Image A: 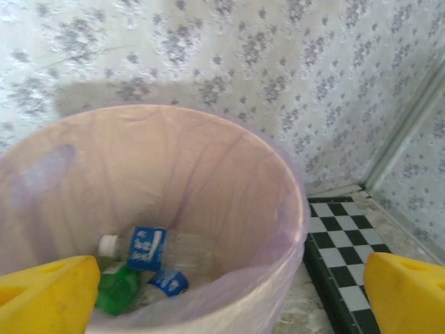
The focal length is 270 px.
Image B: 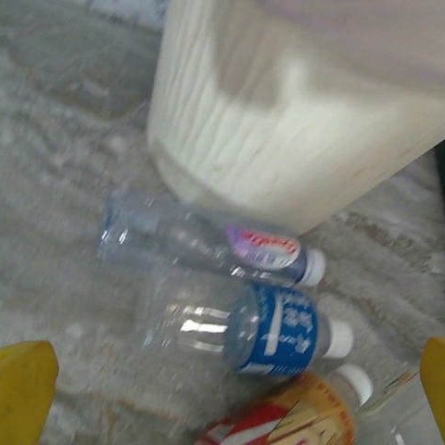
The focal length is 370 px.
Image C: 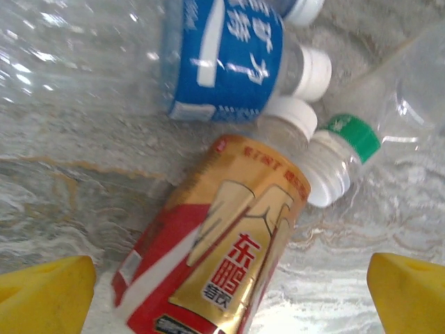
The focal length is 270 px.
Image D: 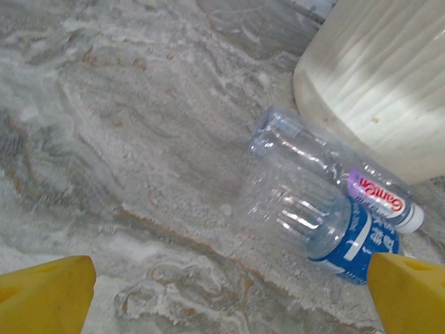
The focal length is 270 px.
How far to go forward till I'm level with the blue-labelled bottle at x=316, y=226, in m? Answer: 0.091
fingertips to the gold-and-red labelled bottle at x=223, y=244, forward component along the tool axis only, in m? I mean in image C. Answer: 0.014
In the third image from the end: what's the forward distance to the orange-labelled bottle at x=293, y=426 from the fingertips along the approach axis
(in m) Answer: 0.076
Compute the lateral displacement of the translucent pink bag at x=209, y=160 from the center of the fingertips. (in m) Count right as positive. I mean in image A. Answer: -0.027
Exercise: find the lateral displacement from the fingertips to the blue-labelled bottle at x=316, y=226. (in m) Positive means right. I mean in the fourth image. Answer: 0.063
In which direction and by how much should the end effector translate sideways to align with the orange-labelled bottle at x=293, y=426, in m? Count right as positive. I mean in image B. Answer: 0.035
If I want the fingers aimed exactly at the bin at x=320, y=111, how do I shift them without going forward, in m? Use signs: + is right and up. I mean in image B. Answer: 0.045, 0.041
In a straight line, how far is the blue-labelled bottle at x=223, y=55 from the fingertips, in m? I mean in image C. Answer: 0.084
